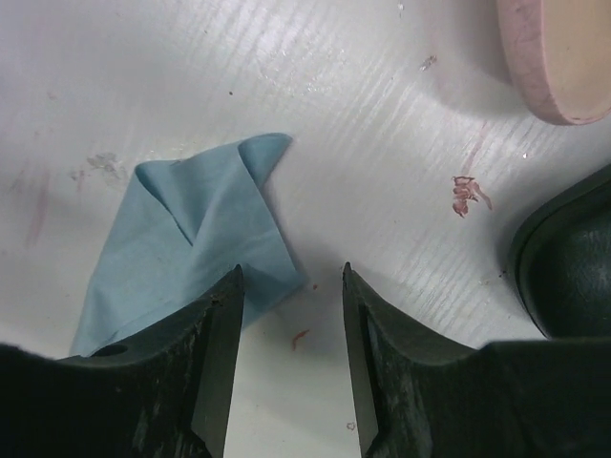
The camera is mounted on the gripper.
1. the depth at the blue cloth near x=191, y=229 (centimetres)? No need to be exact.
15
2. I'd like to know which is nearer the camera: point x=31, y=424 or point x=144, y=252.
point x=31, y=424
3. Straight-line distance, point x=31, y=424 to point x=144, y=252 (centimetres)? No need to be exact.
12
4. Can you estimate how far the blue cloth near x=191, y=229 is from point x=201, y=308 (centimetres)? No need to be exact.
5
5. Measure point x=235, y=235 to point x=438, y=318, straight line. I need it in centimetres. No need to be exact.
9
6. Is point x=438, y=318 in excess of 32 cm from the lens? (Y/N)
N
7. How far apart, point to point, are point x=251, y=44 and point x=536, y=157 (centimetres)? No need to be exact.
11
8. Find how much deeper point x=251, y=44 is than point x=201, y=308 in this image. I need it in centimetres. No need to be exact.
3
